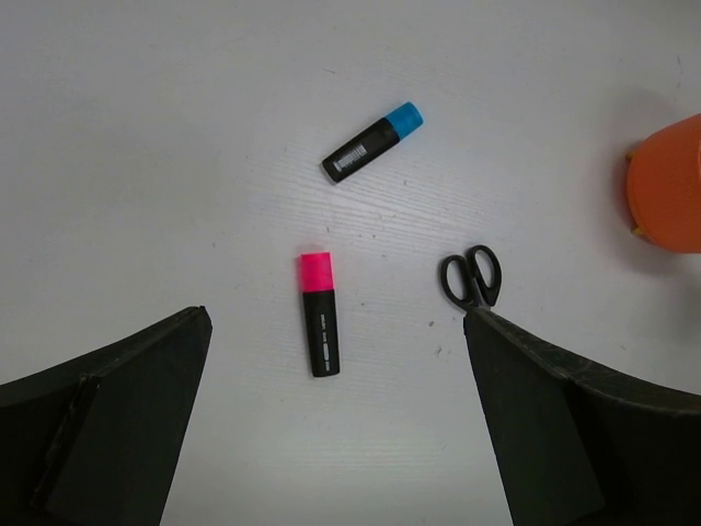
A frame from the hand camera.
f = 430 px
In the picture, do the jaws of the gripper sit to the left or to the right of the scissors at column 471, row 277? Left
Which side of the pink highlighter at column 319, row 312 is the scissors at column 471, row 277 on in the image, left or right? Right
